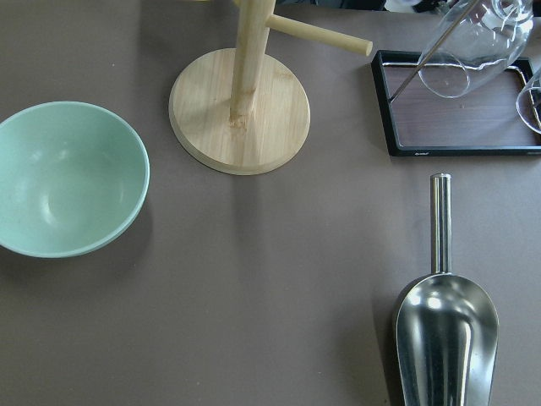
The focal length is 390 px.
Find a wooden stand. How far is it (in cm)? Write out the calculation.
Position in the image: (239, 109)
Edge pixels: (215, 51), (310, 120)
Size in pixels = sqrt((310 - 215)^2 + (120 - 51)^2) = 117 px
Physical size: about 12.9 cm
Depth = focal length * physical size / size in pixels = 390 * 12.9 / 117 = 43.0 cm
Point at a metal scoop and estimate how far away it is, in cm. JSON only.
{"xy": [445, 321], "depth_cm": 35.4}
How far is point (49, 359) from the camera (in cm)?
31.4
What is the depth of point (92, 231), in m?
0.337
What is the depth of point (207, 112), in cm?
40.1
